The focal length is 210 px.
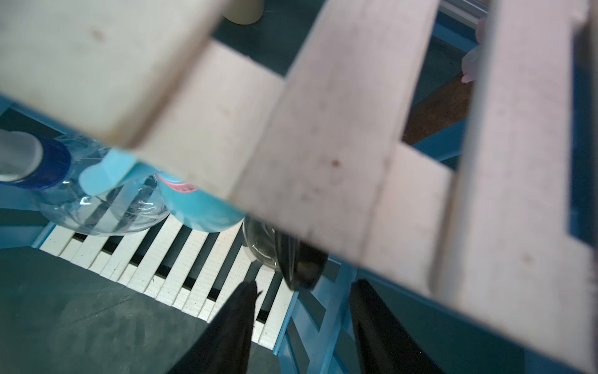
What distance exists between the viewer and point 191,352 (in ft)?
0.201

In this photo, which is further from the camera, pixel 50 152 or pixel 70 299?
pixel 70 299

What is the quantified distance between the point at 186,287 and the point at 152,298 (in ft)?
0.125

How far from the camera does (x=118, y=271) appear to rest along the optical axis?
240mm

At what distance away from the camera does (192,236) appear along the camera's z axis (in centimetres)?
26.5

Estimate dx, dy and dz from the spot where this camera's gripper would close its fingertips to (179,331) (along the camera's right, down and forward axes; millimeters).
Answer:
(-139, 113, 150)

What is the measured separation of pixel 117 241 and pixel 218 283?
0.128m

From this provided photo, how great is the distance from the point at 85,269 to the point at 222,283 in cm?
15.3

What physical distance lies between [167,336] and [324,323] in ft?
0.643

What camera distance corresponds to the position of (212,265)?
26.2 cm

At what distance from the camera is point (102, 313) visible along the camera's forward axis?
0.234 meters

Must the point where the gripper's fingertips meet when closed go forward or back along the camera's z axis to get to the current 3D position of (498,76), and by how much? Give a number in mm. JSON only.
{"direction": "back", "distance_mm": 48}

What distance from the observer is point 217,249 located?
0.267 metres

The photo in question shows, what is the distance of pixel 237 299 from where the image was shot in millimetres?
84

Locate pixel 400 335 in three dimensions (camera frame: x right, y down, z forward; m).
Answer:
(0.030, 0.042, 0.061)

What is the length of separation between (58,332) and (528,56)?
1.300 feet

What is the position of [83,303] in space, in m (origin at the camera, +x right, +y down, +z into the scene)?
(-0.239, 0.126, 0.232)

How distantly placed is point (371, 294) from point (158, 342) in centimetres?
27.8

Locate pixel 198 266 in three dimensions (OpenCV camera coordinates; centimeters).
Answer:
(-12.3, 9.9, 26.1)

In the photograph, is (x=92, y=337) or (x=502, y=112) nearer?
(x=502, y=112)

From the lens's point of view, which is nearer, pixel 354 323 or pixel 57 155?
pixel 354 323

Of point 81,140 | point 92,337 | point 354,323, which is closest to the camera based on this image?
point 354,323

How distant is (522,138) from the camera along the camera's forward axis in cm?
4.4

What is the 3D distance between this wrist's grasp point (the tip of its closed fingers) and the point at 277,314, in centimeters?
20.1

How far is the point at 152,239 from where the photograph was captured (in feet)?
0.849

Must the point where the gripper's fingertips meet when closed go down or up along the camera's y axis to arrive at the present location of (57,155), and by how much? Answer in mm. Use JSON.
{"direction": "up", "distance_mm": 66}

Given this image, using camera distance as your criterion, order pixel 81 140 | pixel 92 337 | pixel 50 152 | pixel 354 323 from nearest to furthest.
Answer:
pixel 354 323 → pixel 50 152 → pixel 81 140 → pixel 92 337
